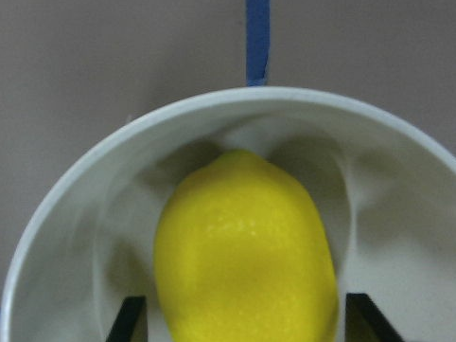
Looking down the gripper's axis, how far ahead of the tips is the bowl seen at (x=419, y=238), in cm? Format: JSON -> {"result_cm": 2.5}
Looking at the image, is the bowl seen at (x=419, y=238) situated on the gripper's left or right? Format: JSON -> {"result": "right"}
